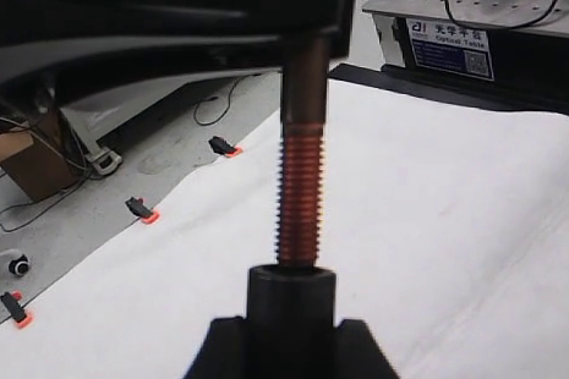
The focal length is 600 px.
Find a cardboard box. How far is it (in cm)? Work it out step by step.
Pixel: (28, 161)
Edges: (17, 128), (38, 200)
Span in pixels = sqrt((38 - 17)^2 + (200 - 128)^2) = 75 px
Actual span ≈ 31.8 cm
Depth = focal length * actual span / span in pixels = 600 * 31.8 / 75 = 254.4 cm
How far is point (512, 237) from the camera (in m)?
0.48
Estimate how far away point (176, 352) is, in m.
0.52
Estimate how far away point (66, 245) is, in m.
2.20
